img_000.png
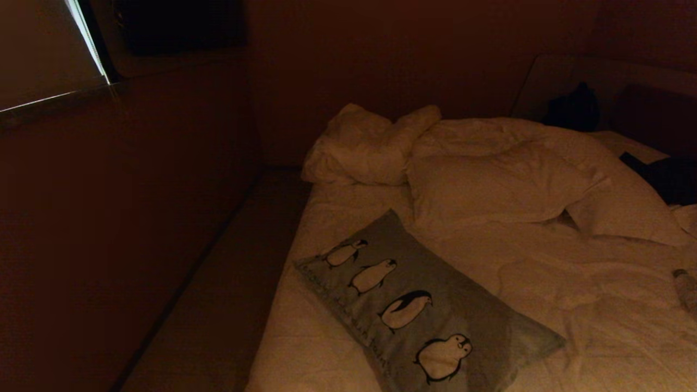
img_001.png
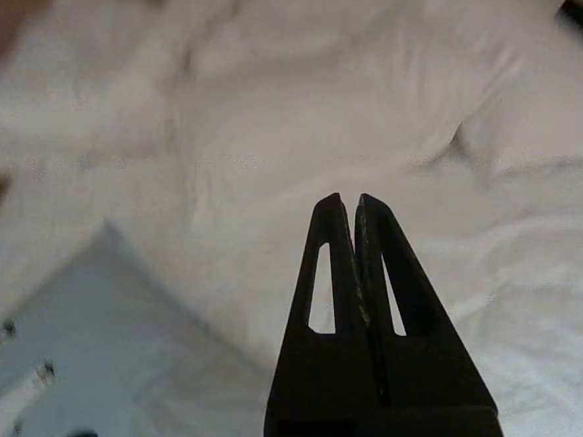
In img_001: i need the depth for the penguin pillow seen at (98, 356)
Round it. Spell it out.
Fifty-three centimetres
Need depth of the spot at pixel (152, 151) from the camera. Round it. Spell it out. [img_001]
One hundred ten centimetres
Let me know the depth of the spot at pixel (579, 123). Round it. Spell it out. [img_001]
Eighty-six centimetres
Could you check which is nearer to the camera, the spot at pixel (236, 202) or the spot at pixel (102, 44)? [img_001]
The spot at pixel (236, 202)
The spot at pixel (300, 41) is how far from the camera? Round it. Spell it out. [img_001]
One hundred twenty centimetres
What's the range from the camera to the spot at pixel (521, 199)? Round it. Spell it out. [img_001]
Eighty-four centimetres
